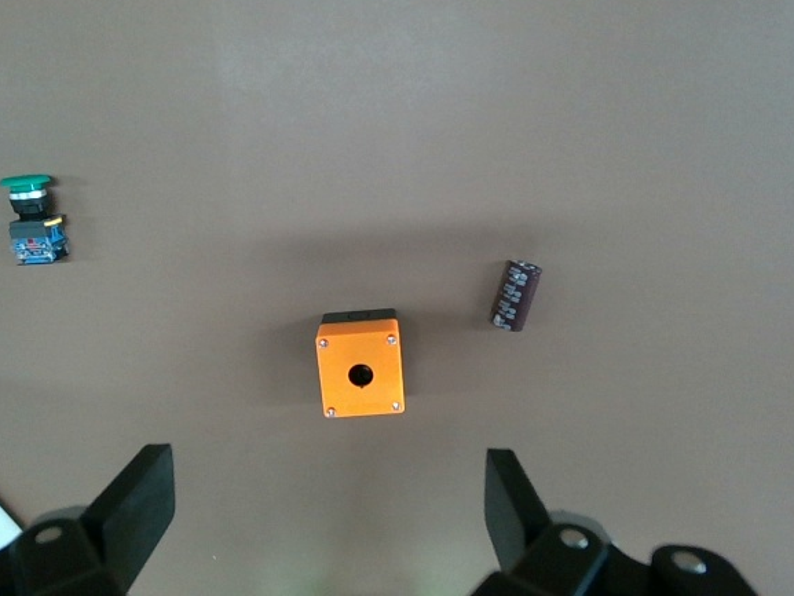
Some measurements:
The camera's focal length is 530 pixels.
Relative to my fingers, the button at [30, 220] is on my left.
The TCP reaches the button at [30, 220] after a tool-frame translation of 0.286 m to the left, 0.065 m up and 0.317 m forward.
